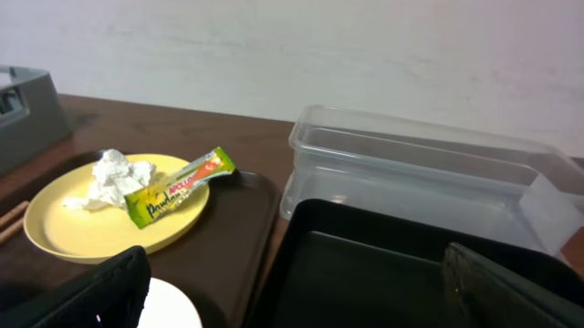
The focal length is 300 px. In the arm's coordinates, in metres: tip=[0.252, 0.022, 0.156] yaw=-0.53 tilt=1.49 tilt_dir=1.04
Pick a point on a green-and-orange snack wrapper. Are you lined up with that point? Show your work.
Green-and-orange snack wrapper: at (151, 201)
Where the gripper would land if lowered vertically: below the image
Error right in the image ≈ -0.151 m
Error up in the image ≈ 0.204 m
Image right, in the arm's axes = (cos(yaw), sin(yaw)) = (cos(-0.53), sin(-0.53)) = (0.863, -0.506)
Image up, in the arm's axes = (-sin(yaw), cos(yaw)) = (0.506, 0.863)
Move = error right · image right + error up · image up = -0.151 · (0.863, -0.506) + 0.204 · (0.506, 0.863) = (-0.027, 0.252) m
New position = tip + move = (0.252, 0.022) + (-0.027, 0.252) = (0.225, 0.274) m
Distance to move = √((-0.027)² + 0.252²) = 0.253 m
Lined up (within 0.02 m)? 0.253 ≥ 0.02, so no
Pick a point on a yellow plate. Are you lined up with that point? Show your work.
Yellow plate: at (84, 236)
Where the gripper would land if lowered vertically: below the image
Error right in the image ≈ -0.206 m
Error up in the image ≈ 0.161 m
Image right, in the arm's axes = (cos(yaw), sin(yaw)) = (cos(-0.53), sin(-0.53)) = (0.863, -0.506)
Image up, in the arm's axes = (-sin(yaw), cos(yaw)) = (0.506, 0.863)
Move = error right · image right + error up · image up = -0.206 · (0.863, -0.506) + 0.161 · (0.506, 0.863) = (-0.096, 0.243) m
New position = tip + move = (0.252, 0.022) + (-0.096, 0.243) = (0.156, 0.265) m
Distance to move = √((-0.096)² + 0.243²) = 0.261 m
Lined up (within 0.02 m)? 0.261 ≥ 0.02, so no
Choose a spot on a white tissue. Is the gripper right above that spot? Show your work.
White tissue: at (122, 177)
Where the gripper would land if lowered vertically: below the image
Error right in the image ≈ -0.189 m
Error up in the image ≈ 0.223 m
Image right, in the arm's axes = (cos(yaw), sin(yaw)) = (cos(-0.53), sin(-0.53)) = (0.863, -0.506)
Image up, in the arm's axes = (-sin(yaw), cos(yaw)) = (0.506, 0.863)
Move = error right · image right + error up · image up = -0.189 · (0.863, -0.506) + 0.223 · (0.506, 0.863) = (-0.050, 0.288) m
New position = tip + move = (0.252, 0.022) + (-0.050, 0.288) = (0.202, 0.310) m
Distance to move = √((-0.050)² + 0.288²) = 0.292 m
Lined up (within 0.02 m)? 0.292 ≥ 0.02, so no
